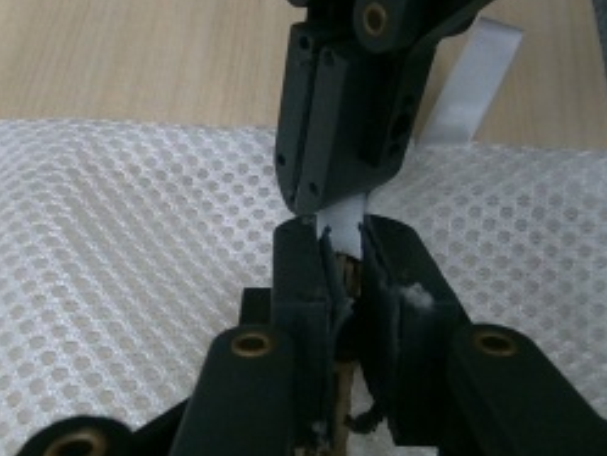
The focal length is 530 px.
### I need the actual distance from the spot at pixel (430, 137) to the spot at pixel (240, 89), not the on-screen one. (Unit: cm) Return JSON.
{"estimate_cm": 5.6}

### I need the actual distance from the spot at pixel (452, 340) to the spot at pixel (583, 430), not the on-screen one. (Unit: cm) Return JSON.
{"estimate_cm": 1.7}

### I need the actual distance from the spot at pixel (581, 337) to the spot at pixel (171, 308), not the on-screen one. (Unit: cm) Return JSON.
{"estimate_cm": 8.2}

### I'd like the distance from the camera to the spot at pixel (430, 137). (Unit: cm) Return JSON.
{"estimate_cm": 12.2}

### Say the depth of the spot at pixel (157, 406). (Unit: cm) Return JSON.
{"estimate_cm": 9.2}

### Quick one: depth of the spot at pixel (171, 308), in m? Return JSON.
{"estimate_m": 0.112}

